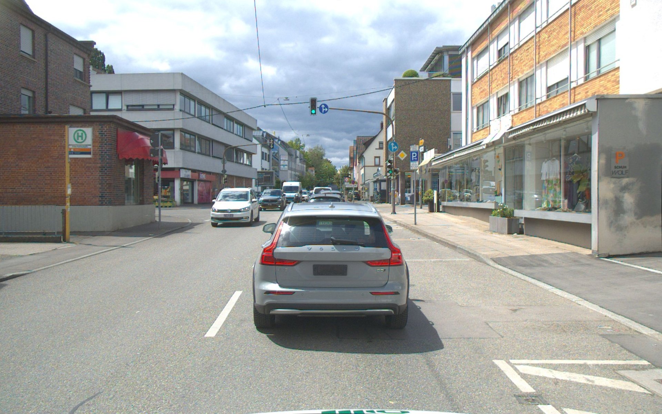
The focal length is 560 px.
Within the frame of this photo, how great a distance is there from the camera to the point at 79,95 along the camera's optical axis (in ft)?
108

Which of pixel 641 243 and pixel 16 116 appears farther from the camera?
pixel 16 116

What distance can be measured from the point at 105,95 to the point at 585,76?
48.5 m

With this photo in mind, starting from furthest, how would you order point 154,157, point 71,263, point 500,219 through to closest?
point 154,157 → point 500,219 → point 71,263

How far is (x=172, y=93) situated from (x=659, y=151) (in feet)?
161

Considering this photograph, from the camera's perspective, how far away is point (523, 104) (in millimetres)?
25662

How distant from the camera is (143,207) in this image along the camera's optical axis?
959 inches

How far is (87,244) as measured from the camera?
57.1 ft

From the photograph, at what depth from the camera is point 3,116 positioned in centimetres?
2538

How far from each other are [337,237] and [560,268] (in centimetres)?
572

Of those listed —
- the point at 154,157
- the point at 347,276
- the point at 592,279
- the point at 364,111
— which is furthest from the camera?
the point at 364,111

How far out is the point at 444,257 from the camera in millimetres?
13840

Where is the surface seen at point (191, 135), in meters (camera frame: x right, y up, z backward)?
(-15.21, 6.75, -58.29)

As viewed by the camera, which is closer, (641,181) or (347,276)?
(347,276)

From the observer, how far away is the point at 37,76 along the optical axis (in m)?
28.3

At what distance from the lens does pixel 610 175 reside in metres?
12.3

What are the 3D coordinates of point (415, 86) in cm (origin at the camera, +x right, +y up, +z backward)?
(718, 1007, -5029)

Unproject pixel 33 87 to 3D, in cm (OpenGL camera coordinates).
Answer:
(-1521, 554, -2793)

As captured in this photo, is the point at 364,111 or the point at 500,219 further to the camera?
the point at 364,111

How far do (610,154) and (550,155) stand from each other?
5605 mm

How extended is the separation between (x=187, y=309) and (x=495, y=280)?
5664 mm

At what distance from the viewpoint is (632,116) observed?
12.3 m

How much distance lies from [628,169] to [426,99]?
128 feet
